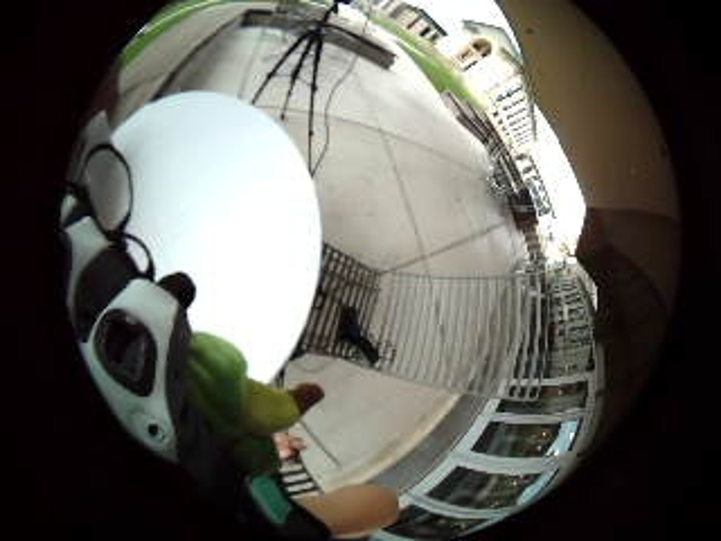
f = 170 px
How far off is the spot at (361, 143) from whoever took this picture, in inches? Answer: 61.6 inches
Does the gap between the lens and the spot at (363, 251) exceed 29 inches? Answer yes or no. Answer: yes
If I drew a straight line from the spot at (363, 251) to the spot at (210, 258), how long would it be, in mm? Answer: 1100 millimetres
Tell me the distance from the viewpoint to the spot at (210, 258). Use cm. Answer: 22.8 centimetres
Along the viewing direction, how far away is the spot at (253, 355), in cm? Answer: 23.0 centimetres
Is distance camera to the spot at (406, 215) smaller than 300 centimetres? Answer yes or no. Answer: yes
